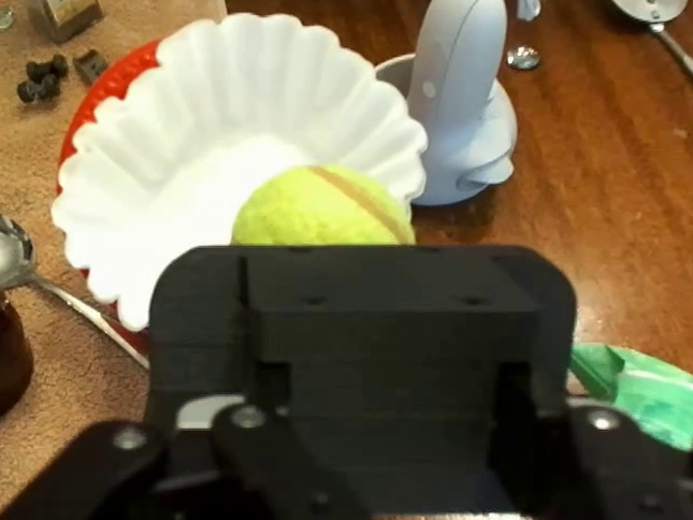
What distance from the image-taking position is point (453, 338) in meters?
0.148

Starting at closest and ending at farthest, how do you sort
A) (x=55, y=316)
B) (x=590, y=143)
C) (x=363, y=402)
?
(x=363, y=402)
(x=55, y=316)
(x=590, y=143)

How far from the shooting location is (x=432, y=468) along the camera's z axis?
0.499ft

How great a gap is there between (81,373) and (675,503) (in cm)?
33.4

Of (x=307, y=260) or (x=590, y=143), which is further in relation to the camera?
(x=590, y=143)

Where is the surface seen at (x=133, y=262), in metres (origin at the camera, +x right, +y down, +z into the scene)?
(-0.088, 0.001, 0.320)

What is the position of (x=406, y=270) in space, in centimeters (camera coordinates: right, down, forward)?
(1.2, 0.2, 16.1)

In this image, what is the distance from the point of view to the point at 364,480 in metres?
0.150

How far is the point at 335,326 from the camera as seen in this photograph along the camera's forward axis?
0.144 meters

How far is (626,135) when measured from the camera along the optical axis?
0.471 m

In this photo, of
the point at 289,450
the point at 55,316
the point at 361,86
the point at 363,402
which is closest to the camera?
the point at 289,450

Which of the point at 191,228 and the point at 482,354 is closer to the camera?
the point at 482,354

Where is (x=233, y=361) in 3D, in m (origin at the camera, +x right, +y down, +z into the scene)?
(-0.023, 0.021, 0.157)

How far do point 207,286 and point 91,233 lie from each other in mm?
179

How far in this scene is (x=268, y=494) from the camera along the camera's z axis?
0.314 ft

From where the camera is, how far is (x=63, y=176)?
0.326 metres

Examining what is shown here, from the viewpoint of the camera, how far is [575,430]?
0.127 meters

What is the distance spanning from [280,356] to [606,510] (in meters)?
0.063

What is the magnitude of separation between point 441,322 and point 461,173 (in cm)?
27.7

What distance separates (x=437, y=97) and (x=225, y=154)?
0.104m

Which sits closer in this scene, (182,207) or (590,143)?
(182,207)

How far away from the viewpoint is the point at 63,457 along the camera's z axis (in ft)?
0.350

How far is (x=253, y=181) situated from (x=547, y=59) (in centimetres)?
22.7
